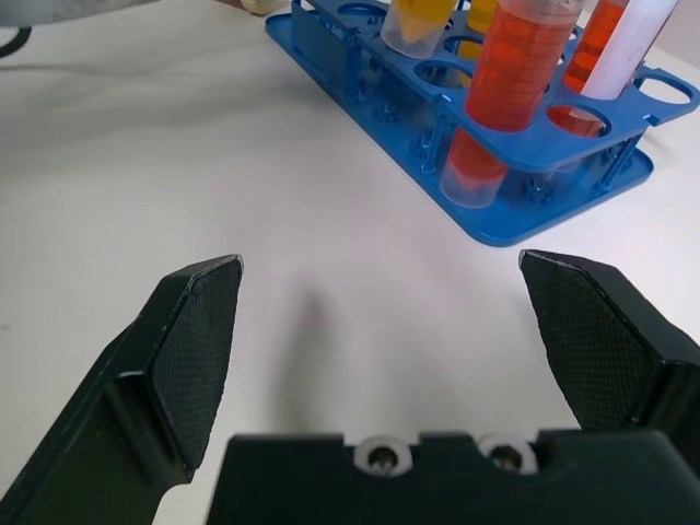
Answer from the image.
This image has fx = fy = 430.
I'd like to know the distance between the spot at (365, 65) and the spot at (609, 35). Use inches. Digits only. 4.7
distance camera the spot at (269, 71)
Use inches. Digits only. 10.6
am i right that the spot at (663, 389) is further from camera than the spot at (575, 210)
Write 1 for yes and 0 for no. 0
